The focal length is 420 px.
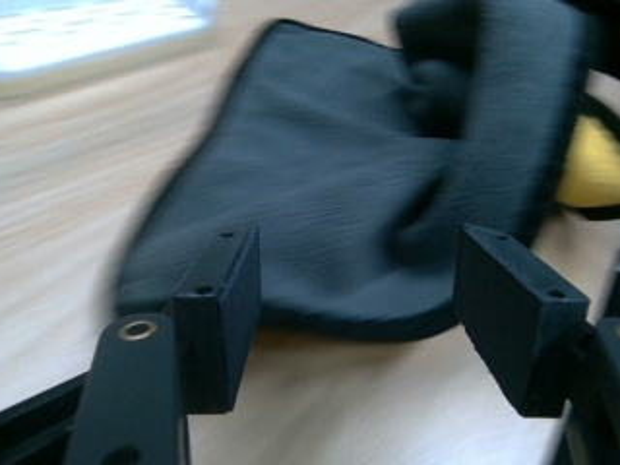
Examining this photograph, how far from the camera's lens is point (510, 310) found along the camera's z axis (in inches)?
3.00

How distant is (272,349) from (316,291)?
0.026 meters

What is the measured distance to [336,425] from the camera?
0.448 ft

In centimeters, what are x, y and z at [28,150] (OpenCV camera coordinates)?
(-12.7, -3.7, 19.1)

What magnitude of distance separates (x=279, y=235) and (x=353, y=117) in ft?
0.352

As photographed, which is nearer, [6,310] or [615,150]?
[6,310]

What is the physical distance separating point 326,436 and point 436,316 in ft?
0.184

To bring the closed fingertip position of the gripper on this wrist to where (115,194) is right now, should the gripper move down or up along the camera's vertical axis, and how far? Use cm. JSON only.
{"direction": "up", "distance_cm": 2.4}

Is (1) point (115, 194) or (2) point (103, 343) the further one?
(1) point (115, 194)

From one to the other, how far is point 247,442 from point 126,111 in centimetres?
17.7

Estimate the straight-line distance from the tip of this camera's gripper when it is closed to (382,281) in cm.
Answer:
5.5

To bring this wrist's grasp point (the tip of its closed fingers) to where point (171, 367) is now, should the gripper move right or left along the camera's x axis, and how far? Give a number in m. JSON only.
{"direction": "left", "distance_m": 0.031}

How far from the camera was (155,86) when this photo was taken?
24.2 cm

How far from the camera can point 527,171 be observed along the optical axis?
15.6 cm

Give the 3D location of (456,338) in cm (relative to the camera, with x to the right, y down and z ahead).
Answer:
(5.8, 4.2, 16.5)

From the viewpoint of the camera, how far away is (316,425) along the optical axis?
135 mm

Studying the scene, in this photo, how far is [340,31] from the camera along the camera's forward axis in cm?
34.0

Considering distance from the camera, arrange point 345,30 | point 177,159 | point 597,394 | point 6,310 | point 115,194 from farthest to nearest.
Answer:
1. point 345,30
2. point 177,159
3. point 115,194
4. point 6,310
5. point 597,394

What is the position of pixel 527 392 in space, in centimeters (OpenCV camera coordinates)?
(3.8, 2.8, 7.2)

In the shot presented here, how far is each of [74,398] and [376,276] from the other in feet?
0.390

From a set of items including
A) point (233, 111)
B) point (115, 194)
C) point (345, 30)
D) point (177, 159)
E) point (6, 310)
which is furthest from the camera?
point (345, 30)

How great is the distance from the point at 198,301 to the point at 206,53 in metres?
0.249

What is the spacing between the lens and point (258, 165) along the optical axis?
8.02 inches

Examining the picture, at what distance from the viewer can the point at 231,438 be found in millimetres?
128

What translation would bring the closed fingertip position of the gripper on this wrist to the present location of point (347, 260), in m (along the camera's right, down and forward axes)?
(0.003, 0.003, 0.052)

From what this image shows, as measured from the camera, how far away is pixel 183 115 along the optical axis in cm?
22.9

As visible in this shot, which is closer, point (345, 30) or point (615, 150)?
point (615, 150)
